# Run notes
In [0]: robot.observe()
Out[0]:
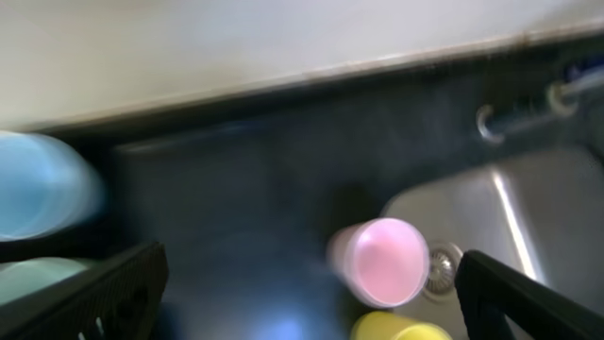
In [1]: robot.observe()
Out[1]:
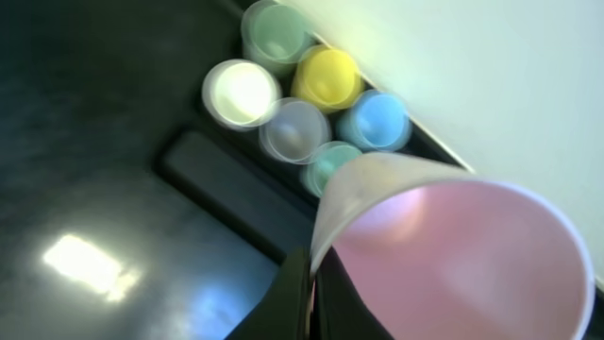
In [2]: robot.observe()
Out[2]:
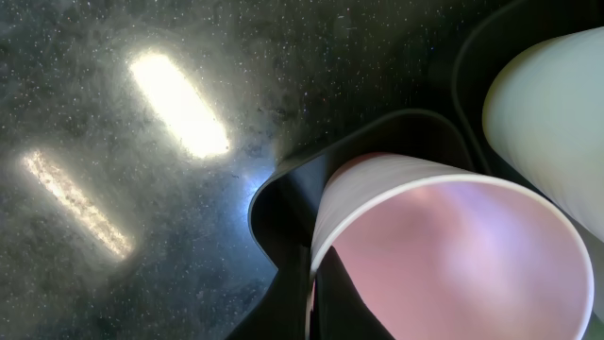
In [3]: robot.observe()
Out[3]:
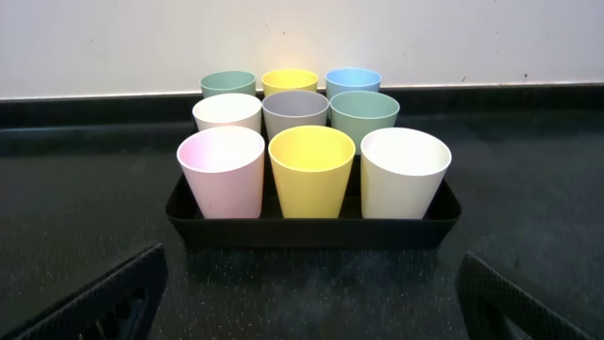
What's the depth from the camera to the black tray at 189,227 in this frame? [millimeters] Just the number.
268
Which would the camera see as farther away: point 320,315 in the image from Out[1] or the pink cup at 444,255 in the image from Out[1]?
pink cup at 444,255 in the image from Out[1]
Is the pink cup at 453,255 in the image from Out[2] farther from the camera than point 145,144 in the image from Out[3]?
Nope.
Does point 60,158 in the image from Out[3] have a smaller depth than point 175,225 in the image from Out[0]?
Nope.
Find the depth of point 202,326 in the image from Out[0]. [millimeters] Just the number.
302
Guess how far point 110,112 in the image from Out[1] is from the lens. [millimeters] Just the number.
383
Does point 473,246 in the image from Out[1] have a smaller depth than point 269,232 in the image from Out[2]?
Yep.
